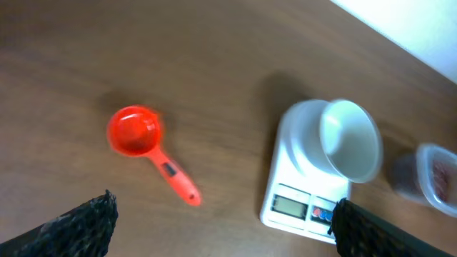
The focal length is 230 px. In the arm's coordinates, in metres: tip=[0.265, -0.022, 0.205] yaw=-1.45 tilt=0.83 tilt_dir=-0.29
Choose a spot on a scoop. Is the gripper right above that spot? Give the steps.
Scoop: pixel (136, 131)
Spot straight below the gripper: (156, 201)
Offset right in the picture ≈ -0.033 m
Offset up in the picture ≈ 0.082 m
Picture right, in the arm's axes = (cos(yaw), sin(yaw)) = (cos(-1.45), sin(-1.45)) = (0.121, -0.993)
Picture up, in the arm's axes = (-sin(yaw), cos(yaw)) = (0.993, 0.121)
Move = offset right × picture right + offset up × picture up = -0.033 × (0.121, -0.993) + 0.082 × (0.993, 0.121) = (0.077, 0.043) m
New position = tip + move = (0.265, -0.022) + (0.077, 0.043) = (0.342, 0.021) m
Length of the move = √(0.077² + 0.043²) = 0.088 m
Lined up (within 0.02 m)? 0.088 ≥ 0.02, so no
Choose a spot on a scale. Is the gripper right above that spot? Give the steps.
Scale: pixel (305, 190)
Spot straight below the gripper: (156, 201)
Offset right in the picture ≈ 0.218 m
Offset up in the picture ≈ 0.016 m
Picture right, in the arm's axes = (cos(yaw), sin(yaw)) = (cos(-1.45), sin(-1.45)) = (0.121, -0.993)
Picture up, in the arm's axes = (-sin(yaw), cos(yaw)) = (0.993, 0.121)
Move = offset right × picture right + offset up × picture up = 0.218 × (0.121, -0.993) + 0.016 × (0.993, 0.121) = (0.042, -0.215) m
New position = tip + move = (0.265, -0.022) + (0.042, -0.215) = (0.307, -0.237) m
Length of the move = √(0.042² + (-0.215)²) = 0.219 m
Lined up (within 0.02 m)? 0.219 ≥ 0.02, so no
